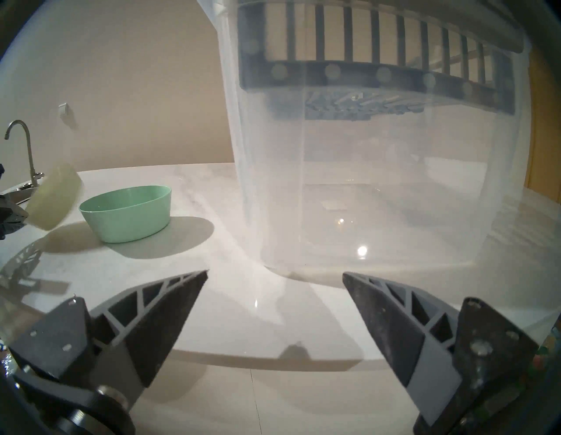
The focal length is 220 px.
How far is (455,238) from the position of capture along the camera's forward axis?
17.6 centimetres

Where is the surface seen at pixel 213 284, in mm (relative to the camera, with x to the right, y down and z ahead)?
(-53, 57, 174)

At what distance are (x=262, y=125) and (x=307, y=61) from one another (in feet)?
0.154

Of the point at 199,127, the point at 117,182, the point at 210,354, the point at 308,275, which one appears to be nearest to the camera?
the point at 210,354

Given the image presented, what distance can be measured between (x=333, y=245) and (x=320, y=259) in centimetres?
1.7

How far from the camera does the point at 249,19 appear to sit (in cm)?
10.9

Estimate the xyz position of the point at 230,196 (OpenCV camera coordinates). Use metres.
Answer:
(-0.092, -0.037, 0.422)

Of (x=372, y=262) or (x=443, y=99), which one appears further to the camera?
(x=372, y=262)

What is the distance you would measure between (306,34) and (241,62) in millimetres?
42

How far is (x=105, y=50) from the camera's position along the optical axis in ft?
3.066

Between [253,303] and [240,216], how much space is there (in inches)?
7.21

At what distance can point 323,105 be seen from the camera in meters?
0.131

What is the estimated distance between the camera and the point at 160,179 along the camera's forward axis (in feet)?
1.977

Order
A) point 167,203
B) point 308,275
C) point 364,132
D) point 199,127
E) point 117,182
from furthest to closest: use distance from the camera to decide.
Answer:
point 199,127 → point 117,182 → point 167,203 → point 308,275 → point 364,132

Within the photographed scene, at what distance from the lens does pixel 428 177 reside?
5.93 inches

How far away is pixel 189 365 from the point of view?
0.111 m

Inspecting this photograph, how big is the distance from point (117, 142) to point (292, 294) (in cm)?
144.9

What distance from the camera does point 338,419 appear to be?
0.281ft

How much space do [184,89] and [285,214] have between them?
3.949 feet

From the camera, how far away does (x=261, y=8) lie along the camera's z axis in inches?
4.15

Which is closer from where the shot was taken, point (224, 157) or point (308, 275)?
point (308, 275)

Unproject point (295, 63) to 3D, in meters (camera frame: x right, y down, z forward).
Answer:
(0.011, -0.092, 0.121)

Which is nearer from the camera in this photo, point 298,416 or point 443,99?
point 298,416
